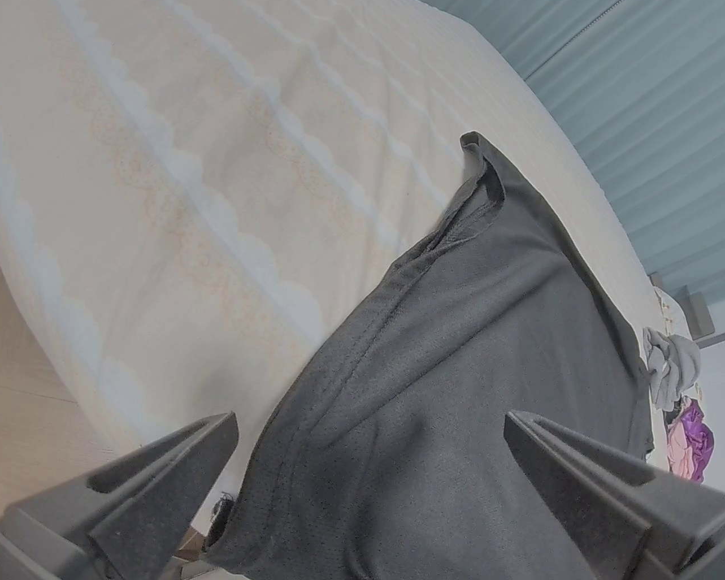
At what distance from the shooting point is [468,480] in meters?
0.138

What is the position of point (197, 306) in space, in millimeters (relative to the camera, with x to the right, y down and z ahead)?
(-64, 7, 106)

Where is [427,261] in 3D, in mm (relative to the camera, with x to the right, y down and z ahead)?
(38, -17, 169)

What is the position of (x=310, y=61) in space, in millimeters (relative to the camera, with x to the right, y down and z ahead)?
(-42, -179, 191)

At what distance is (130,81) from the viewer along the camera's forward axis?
110 mm

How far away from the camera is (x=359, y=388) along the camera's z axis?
0.127 m

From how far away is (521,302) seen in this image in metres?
0.222

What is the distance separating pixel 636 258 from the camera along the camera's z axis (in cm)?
94.1

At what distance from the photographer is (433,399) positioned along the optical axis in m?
0.144

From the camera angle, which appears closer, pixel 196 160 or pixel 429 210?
pixel 196 160

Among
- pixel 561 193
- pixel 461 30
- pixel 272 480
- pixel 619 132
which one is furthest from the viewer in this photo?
pixel 619 132

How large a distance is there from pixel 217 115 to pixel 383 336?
14.6 cm

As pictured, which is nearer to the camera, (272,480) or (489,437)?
(272,480)

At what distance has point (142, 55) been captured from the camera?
0.116m

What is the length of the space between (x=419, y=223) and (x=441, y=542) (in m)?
0.185

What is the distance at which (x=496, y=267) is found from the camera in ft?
0.677

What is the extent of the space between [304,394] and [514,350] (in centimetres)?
15.8

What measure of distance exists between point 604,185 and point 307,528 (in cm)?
178.8

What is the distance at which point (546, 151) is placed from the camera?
52.2cm

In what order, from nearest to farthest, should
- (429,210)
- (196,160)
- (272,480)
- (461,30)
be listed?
(272,480) < (196,160) < (429,210) < (461,30)

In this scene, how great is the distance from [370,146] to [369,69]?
0.386ft

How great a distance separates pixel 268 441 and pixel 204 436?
29mm

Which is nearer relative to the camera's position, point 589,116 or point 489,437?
point 489,437
